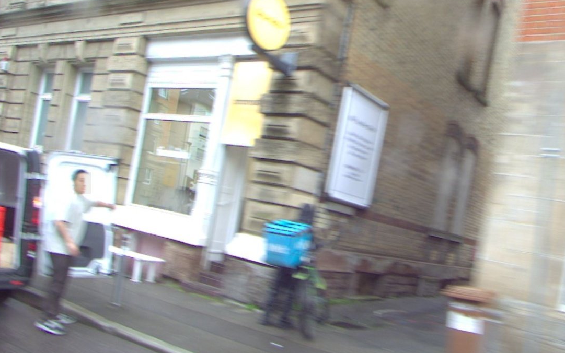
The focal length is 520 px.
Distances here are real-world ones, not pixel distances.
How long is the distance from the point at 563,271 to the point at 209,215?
5.86 m

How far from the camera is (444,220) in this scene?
1212cm

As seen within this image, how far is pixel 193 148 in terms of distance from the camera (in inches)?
474

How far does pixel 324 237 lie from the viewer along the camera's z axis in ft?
28.0

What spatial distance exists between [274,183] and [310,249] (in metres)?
1.26

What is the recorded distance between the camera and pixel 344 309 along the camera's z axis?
8.52m

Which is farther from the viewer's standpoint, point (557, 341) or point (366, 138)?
point (366, 138)

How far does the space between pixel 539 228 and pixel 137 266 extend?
660 cm

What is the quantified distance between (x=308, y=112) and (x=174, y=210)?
3.99 metres

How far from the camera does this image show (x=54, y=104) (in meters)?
12.8

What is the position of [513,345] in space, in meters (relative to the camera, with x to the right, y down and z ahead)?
(2.57, 1.80, 5.33)

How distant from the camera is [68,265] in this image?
20.2 ft

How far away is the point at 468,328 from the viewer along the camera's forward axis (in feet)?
17.1

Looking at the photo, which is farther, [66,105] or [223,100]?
[66,105]

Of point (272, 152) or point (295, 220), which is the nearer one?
point (295, 220)

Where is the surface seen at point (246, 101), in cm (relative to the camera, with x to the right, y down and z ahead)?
(-55, -119, 890)

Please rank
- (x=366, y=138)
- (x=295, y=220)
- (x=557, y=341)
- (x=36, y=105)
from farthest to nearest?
(x=36, y=105) > (x=366, y=138) > (x=295, y=220) > (x=557, y=341)

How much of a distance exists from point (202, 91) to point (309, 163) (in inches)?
130

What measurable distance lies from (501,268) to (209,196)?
5.21 m

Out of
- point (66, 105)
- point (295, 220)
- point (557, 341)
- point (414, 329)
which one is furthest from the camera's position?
point (66, 105)

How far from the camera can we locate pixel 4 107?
14.3 meters

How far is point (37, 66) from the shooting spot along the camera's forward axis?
14.0 metres

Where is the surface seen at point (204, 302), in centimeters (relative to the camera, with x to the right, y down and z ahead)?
(-117, 183, 786)
